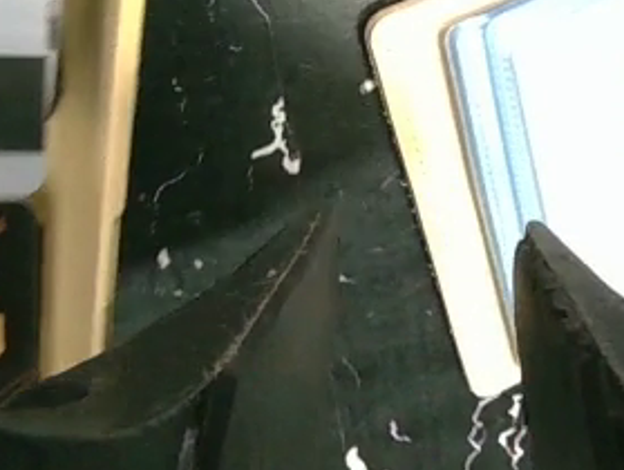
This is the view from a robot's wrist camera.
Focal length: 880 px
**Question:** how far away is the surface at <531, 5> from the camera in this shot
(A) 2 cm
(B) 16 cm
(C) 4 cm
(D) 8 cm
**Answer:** (B)

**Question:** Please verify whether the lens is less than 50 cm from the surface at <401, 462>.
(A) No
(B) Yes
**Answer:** (B)

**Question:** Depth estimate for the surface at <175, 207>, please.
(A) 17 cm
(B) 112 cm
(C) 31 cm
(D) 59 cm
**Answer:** (A)

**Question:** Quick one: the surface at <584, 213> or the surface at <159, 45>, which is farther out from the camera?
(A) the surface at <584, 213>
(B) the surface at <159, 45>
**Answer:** (A)

